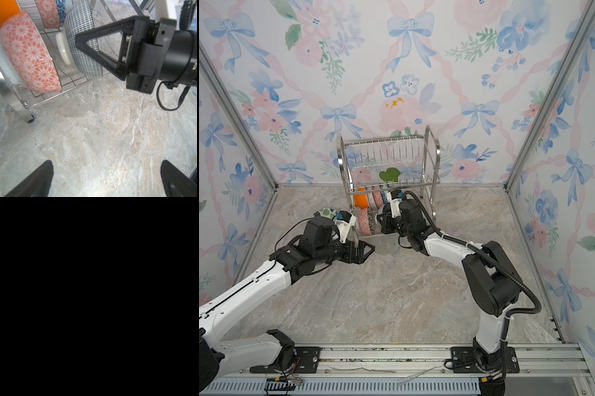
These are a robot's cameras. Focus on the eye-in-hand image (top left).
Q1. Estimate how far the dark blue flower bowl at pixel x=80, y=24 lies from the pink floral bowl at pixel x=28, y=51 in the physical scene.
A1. 7.1 cm

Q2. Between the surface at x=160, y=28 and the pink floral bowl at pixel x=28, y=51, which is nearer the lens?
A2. the surface at x=160, y=28

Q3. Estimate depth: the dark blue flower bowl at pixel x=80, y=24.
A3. 15.1 cm

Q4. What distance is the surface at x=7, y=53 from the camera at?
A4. 15.0 cm

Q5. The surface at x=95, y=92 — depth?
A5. 32.6 cm

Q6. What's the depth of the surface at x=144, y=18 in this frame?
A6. 11.0 cm

